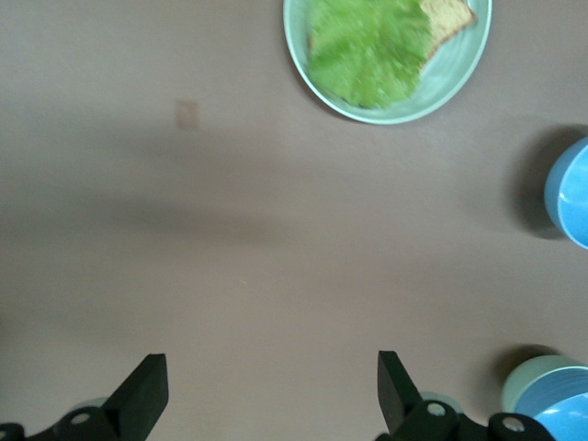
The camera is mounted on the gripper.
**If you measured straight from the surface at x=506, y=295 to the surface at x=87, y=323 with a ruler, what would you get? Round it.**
around 53 cm

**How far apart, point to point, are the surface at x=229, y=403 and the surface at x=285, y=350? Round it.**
around 11 cm

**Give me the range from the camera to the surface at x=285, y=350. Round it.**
around 46 cm

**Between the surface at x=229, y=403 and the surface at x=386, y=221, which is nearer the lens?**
the surface at x=386, y=221

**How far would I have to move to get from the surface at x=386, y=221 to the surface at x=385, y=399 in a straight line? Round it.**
around 30 cm

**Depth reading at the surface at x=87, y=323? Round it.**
around 44 cm

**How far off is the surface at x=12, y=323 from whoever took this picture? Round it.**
around 44 cm

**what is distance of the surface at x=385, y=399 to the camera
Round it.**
around 14 cm

